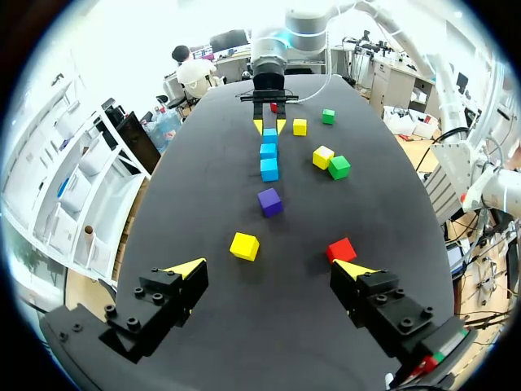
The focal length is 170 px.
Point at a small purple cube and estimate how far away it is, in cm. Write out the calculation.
Position in the image: (270, 201)
Edges: (265, 190), (275, 213)
Span in the image = √((275 - 265)² + (213 - 190)²) = 25 px
Actual span ≈ 4.0 cm
Depth = focal length × actual span / span in the image = 170 × 4.0 / 25 = 27.2 cm
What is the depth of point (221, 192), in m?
0.327
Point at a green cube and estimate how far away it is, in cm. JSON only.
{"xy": [339, 167], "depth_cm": 28.5}
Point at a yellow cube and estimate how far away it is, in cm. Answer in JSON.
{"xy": [245, 244], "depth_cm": 23.1}
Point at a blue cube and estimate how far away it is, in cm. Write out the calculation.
Position in the image: (269, 164)
Edges: (267, 158), (270, 181)
Span in the image = √((270 - 267)² + (181 - 158)²) = 23 px
Actual span ≈ 4.3 cm
Depth = focal length × actual span / span in the image = 170 × 4.3 / 23 = 31.8 cm
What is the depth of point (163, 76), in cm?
184.4
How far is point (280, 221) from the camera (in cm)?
27.6
